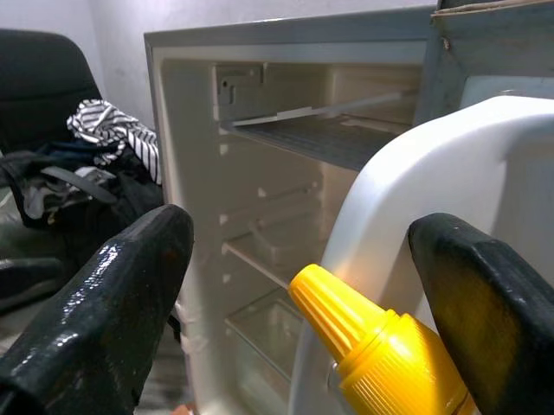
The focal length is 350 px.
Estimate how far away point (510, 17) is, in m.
0.120
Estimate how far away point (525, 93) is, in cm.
12.3
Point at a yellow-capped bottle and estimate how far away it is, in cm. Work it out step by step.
Location: (382, 363)
Endpoints: (334, 368), (420, 323)
Size in the image = sqrt((420 - 334)^2 + (368 - 323)^2) = 97 px
Real size ≈ 2.3 cm
Distance = focal length * real size / size in the image = 350 * 2.3 / 97 = 8.3 cm
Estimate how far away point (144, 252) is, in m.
0.073
